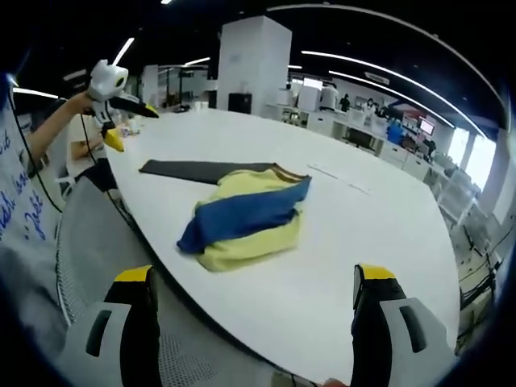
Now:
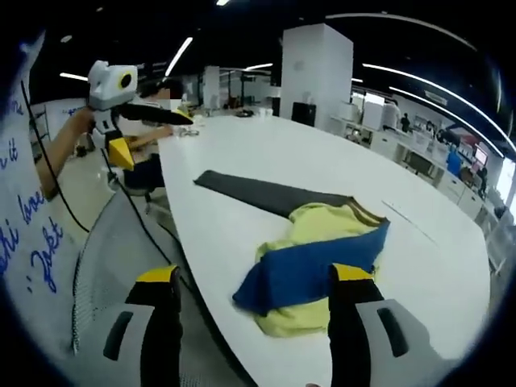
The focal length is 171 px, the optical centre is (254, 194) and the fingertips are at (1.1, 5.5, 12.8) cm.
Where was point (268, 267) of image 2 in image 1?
[200, 215]
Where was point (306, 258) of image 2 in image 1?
[231, 207]
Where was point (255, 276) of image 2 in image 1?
[192, 225]
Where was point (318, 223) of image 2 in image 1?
[241, 184]
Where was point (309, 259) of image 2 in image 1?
[233, 207]
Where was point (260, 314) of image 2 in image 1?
[199, 253]
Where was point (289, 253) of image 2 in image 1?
[216, 205]
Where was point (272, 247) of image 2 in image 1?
[202, 203]
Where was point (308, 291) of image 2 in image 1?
[236, 230]
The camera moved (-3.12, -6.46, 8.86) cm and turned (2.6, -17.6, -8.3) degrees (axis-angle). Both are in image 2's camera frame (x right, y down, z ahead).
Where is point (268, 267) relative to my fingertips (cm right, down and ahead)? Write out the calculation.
Match in image 1: (200, 215)
Lens distortion: too large to triangulate
Depth ≈ 24.6 cm
Right of the camera ≈ 2.2 cm
Down from the camera ≈ 11.2 cm
Offset = (right, down, depth) - fingertips = (2.2, 11.2, 24.6) - (1.1, 5.5, 12.8) = (1.1, 5.7, 11.8) cm
Is that point where the fingertips would close? no
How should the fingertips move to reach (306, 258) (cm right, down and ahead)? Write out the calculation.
Match in image 1: (231, 207)
Lens distortion: too large to triangulate
Depth ≈ 27.1 cm
Right of the camera ≈ 8.9 cm
Down from the camera ≈ 11.0 cm
Offset = (right, down, depth) - fingertips = (8.9, 11.0, 27.1) - (1.1, 5.5, 12.8) = (7.8, 5.5, 14.3) cm
Is that point where the fingertips would close? no
